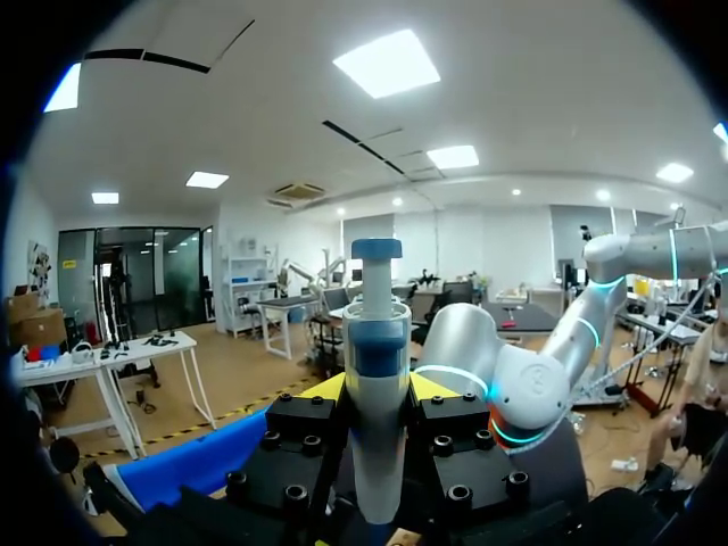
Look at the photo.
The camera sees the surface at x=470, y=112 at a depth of 1.682 m.
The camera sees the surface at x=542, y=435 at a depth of 0.228 m.
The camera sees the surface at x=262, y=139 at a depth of 2.040 m.
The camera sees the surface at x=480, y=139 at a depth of 2.170 m.
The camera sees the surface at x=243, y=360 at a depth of 2.850 m.
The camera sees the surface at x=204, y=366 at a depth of 2.456 m.
